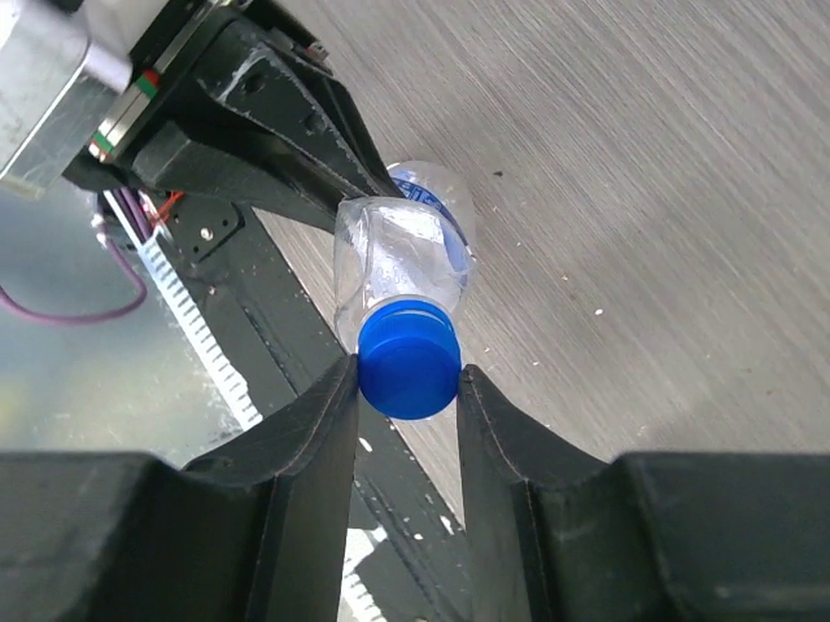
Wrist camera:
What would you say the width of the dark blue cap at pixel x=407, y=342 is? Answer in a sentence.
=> The true width of the dark blue cap at pixel x=407, y=342 is 2.7 cm.
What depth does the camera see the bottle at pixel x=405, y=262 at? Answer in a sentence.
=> The distance between the lens and the bottle at pixel x=405, y=262 is 17.7 cm.
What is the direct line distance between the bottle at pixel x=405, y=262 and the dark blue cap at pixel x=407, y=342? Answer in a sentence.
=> A string stretched from the bottle at pixel x=405, y=262 to the dark blue cap at pixel x=407, y=342 would measure 4.8 cm.
